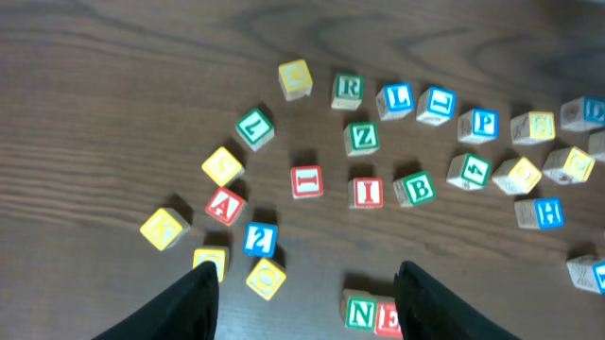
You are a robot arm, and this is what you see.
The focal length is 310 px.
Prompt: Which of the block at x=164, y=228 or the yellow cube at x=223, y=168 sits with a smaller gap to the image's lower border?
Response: the block

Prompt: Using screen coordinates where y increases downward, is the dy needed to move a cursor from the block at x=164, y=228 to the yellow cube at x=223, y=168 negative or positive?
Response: negative

